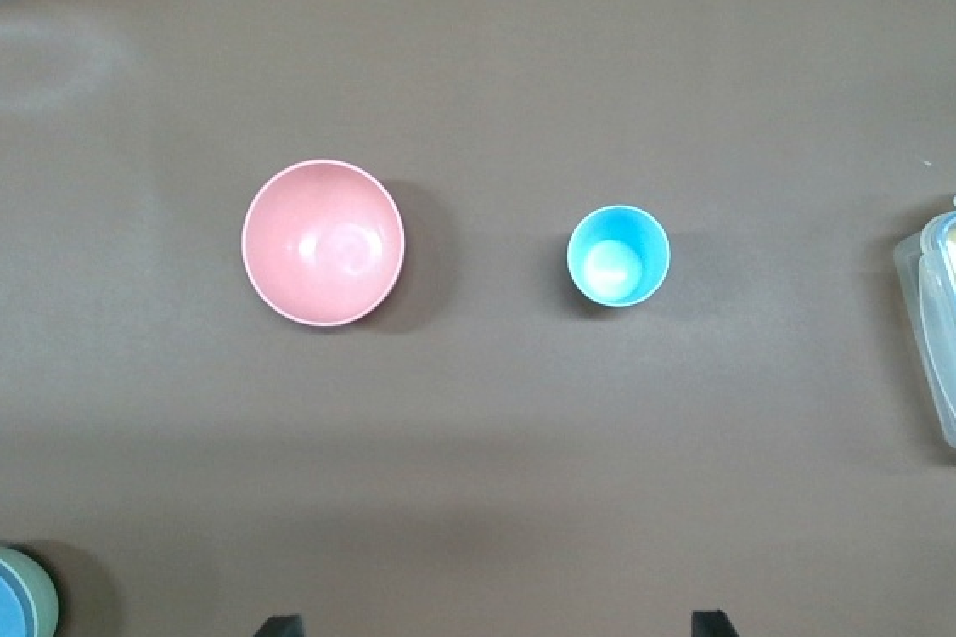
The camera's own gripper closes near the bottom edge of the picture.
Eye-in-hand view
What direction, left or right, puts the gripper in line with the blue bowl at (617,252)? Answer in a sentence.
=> Compared with the jaws, the blue bowl at (617,252) is off to the right.
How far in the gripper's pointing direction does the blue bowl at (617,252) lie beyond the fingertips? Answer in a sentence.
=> The gripper's remaining advance to be level with the blue bowl at (617,252) is 41.8 cm.
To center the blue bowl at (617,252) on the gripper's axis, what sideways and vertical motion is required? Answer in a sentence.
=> The sideways and vertical offset from the gripper's axis to the blue bowl at (617,252) is 7.8 cm to the right and 12.3 cm up.
